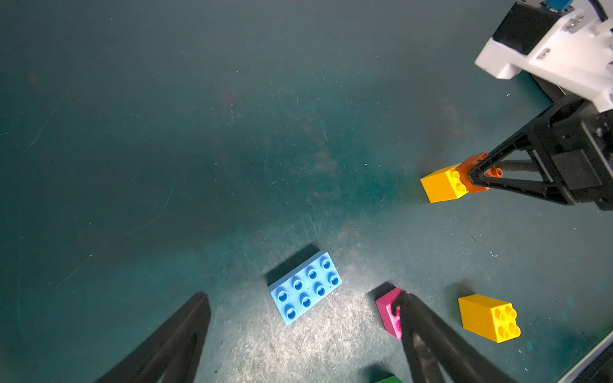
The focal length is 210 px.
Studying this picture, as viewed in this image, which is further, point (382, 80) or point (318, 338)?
point (382, 80)

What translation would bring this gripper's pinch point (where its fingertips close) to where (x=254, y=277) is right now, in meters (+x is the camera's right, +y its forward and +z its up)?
(-0.046, 0.106, -0.029)

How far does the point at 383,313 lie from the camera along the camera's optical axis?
0.220 m

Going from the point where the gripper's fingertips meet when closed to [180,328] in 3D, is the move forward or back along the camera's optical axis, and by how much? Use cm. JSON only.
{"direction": "back", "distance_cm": 2.1}

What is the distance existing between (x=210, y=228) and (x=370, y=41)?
0.988ft

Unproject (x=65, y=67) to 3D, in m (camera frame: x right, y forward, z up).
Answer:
(-0.213, 0.191, 0.100)

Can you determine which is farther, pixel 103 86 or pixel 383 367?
pixel 383 367

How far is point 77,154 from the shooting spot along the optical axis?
0.182 metres

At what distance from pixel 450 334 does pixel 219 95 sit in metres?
0.246

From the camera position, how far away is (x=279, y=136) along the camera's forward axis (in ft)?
0.767

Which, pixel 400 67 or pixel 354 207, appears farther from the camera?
pixel 400 67

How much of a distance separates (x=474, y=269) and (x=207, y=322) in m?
0.318

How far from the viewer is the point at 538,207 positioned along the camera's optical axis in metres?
0.328

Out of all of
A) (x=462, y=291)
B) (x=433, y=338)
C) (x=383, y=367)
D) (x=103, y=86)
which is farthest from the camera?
(x=462, y=291)

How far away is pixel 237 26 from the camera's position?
245 millimetres

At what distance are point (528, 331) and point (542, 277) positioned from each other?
0.250ft

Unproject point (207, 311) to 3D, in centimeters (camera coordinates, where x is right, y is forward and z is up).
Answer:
(-4.3, 9.5, -5.2)

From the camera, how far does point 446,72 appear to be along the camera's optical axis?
0.327 metres

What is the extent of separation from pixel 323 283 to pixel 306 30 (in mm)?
277

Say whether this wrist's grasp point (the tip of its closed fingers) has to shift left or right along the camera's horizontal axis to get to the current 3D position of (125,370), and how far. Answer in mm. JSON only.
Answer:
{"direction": "left", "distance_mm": 49}

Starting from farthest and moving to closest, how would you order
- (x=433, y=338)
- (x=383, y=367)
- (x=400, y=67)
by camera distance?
1. (x=400, y=67)
2. (x=383, y=367)
3. (x=433, y=338)

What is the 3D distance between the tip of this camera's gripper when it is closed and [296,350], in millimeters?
139

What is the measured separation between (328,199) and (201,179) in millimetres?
129

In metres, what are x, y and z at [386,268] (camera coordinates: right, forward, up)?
(0.092, 0.239, -0.085)

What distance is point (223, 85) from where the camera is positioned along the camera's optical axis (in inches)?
8.96

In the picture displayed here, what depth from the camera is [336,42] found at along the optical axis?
0.917ft

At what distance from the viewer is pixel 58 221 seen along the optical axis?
0.558 feet
